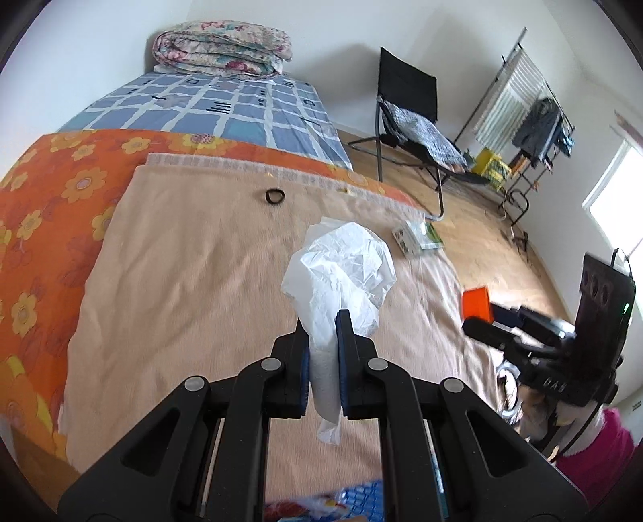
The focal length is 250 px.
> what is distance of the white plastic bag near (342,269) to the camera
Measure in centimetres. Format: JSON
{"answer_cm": 13.2}
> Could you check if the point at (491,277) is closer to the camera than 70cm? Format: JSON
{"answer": false}
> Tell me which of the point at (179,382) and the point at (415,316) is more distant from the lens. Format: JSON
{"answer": "point at (415,316)"}
